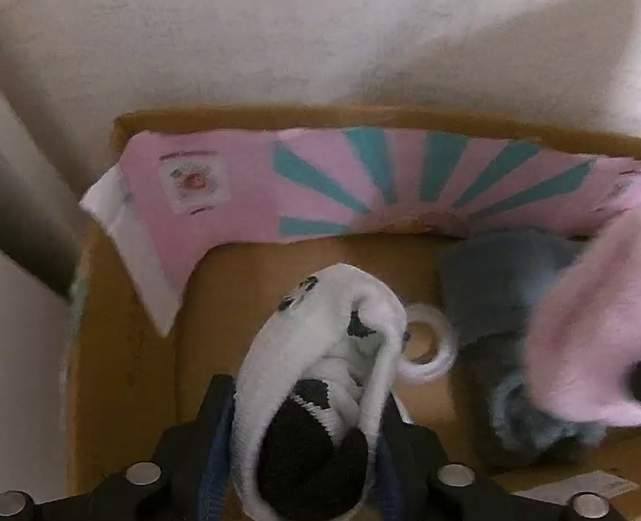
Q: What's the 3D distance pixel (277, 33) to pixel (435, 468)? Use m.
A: That's roughly 0.160 m.
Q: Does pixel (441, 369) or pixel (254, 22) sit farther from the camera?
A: I think pixel (441, 369).
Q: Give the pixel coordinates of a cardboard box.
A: (124, 414)
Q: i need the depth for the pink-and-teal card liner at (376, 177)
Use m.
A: The camera is 0.222 m from the pink-and-teal card liner at (376, 177).
